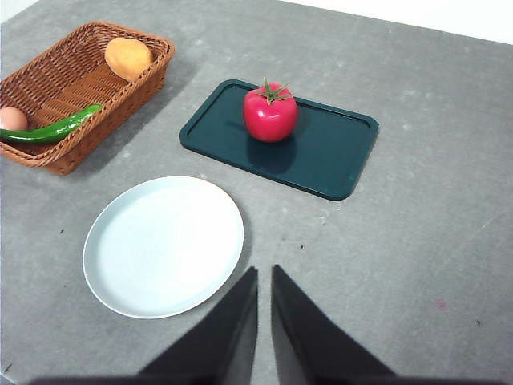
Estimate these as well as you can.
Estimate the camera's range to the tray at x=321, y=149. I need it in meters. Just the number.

0.510

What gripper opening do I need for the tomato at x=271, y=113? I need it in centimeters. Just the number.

7.5

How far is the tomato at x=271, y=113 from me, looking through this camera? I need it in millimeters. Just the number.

471

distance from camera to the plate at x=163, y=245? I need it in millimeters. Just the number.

432

